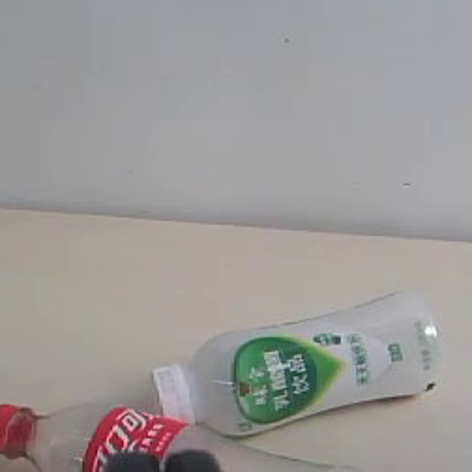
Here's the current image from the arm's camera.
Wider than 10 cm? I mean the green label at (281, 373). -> no
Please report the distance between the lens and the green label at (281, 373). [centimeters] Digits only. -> 54.8
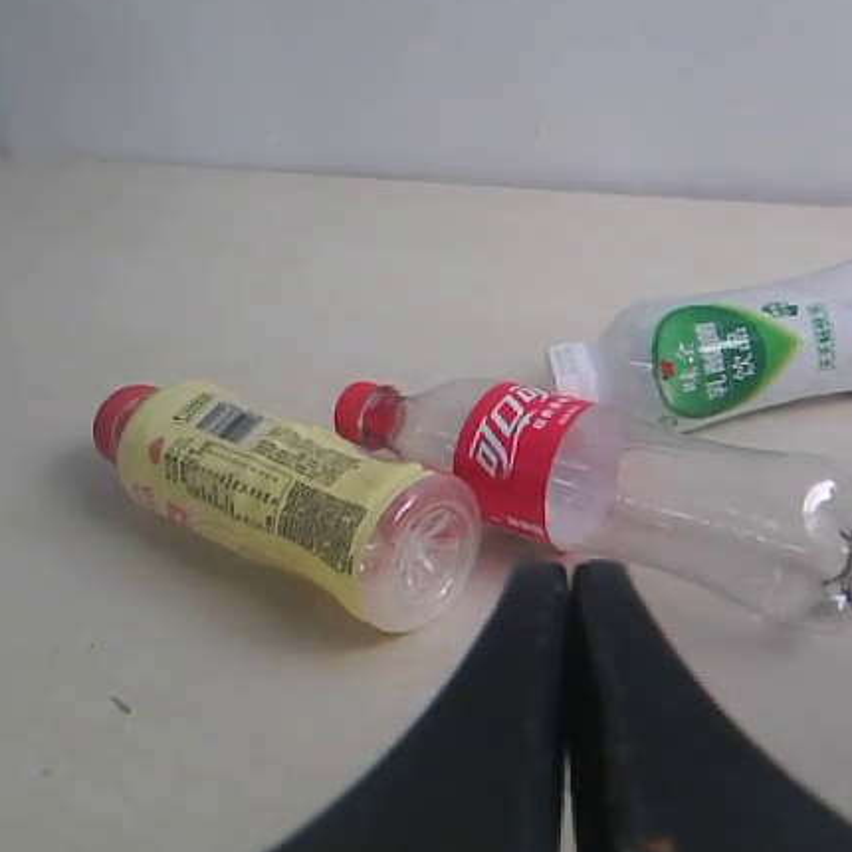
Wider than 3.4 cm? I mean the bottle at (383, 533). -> yes
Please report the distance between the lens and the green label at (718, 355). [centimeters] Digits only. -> 43.7
